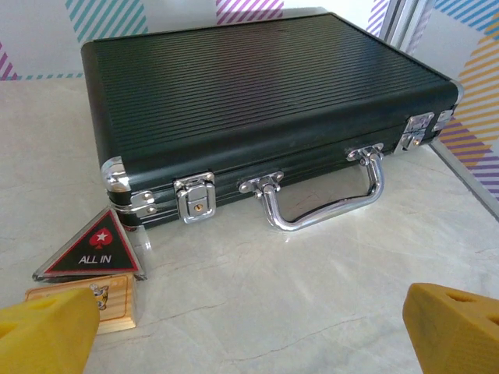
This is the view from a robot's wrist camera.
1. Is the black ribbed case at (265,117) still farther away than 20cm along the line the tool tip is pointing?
no
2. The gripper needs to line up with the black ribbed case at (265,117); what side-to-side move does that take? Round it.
right by 1cm
